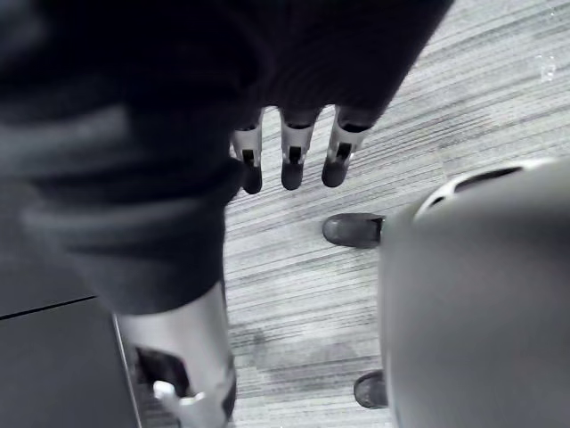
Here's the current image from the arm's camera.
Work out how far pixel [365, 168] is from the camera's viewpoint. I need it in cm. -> It's about 55.8 cm away.
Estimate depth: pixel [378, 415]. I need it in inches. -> Estimated at 21.2 in.
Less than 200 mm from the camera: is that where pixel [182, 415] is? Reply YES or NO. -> YES
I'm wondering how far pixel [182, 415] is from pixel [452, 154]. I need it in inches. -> roughly 23.2 in
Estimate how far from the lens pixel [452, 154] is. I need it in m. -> Somewhere near 0.508 m.
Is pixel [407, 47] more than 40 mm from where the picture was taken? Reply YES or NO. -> YES
